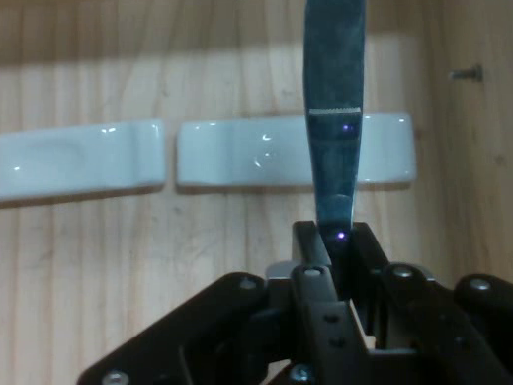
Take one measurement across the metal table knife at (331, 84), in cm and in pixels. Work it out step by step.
True size ≈ 1.7 cm
Edges: (303, 84), (363, 85)
Size in the image = √((363 - 303)² + (85 - 84)²) = 60 px
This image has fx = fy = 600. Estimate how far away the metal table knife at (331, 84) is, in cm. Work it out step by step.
Distance = focal length · true size / size in the image = 600 · 1.7 / 60 = 17.0 cm
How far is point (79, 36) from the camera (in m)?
0.32
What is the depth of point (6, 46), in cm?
32.4
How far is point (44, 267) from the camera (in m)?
0.30
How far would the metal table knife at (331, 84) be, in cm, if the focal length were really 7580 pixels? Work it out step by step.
Distance = focal length · true size / size in the image = 7580 · 1.7 / 60 = 214.8 cm
